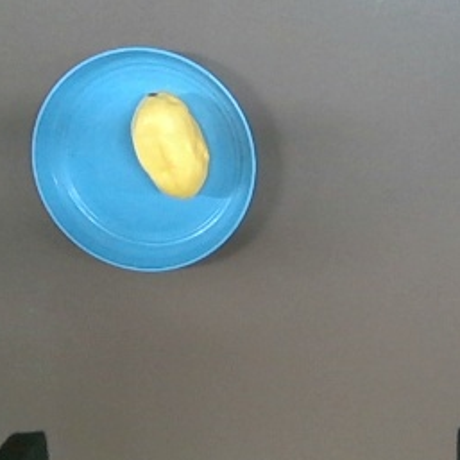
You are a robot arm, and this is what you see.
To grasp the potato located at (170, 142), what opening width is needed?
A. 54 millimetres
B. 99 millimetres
A
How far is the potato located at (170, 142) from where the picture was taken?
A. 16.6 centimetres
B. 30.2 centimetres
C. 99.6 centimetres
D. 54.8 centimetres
D
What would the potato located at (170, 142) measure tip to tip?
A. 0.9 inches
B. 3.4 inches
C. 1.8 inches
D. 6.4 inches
B
